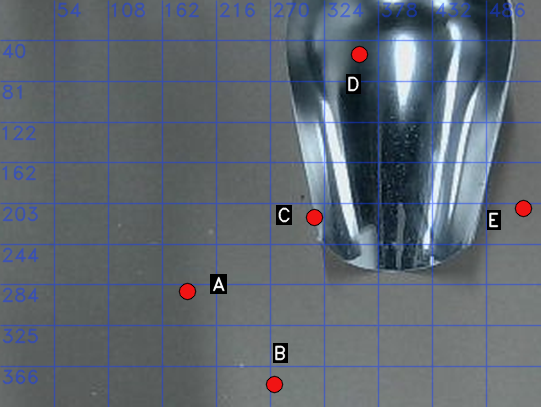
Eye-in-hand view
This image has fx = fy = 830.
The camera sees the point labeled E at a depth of 15 inches.
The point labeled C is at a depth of 15 inches.
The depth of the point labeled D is 14 inches.
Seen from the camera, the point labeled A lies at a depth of 15 inches.
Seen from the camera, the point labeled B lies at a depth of 15 inches.
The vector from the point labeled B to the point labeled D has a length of 6 inches.
